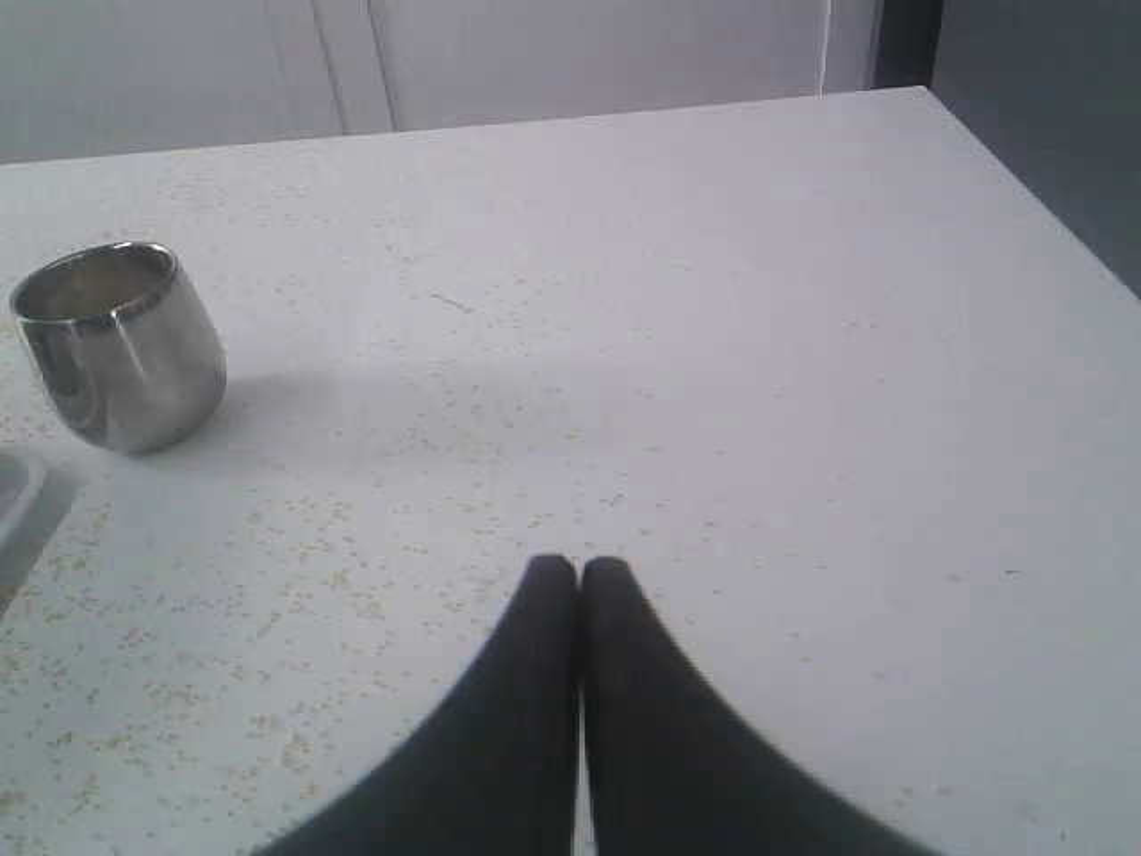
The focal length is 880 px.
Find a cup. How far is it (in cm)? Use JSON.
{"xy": [122, 348], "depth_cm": 36.3}
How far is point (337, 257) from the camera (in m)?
0.545
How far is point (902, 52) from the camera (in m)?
1.031
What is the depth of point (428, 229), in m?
0.568
